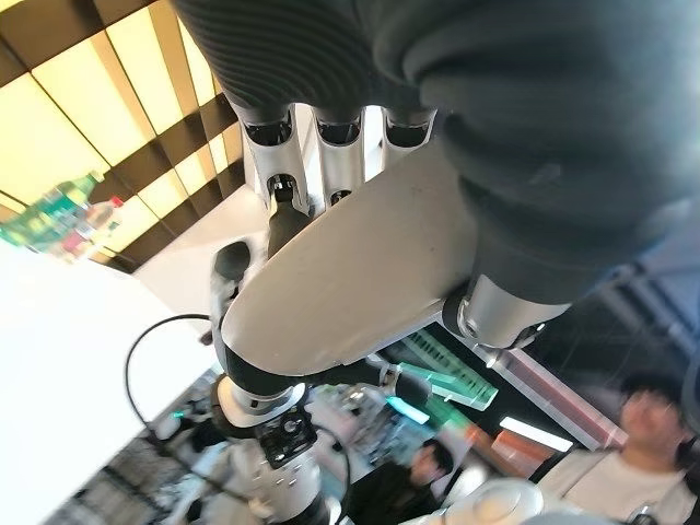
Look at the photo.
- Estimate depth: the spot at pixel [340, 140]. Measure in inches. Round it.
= 5
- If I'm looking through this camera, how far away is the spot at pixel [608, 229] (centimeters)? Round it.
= 6
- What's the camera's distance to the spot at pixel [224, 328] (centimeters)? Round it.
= 16
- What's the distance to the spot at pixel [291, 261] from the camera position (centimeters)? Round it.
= 13
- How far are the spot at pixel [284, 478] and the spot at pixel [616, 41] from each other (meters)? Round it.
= 0.38
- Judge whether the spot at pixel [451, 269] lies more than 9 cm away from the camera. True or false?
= true
